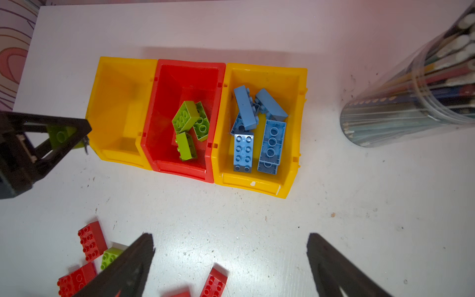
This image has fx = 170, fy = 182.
Q: Should the gripper move to the right or to the left in order to line up with the lime green brick @ 187,115?
A: left
Q: Measured against the lime green brick @ 187,115, does the studs-up red brick @ 93,241 sit left or right in the frame?
A: left
Q: Which direction, right or left, gets the studs-up red brick @ 93,241 over to the yellow bin @ 284,82?
A: right
Q: Up or down in the image: which way must the yellow bin @ 284,82 move to reach the studs-up red brick @ 93,241?
A: down
Q: Toward the studs-up red brick @ 93,241, does the lime green brick @ 187,115 need to move up or down in the image?
A: down
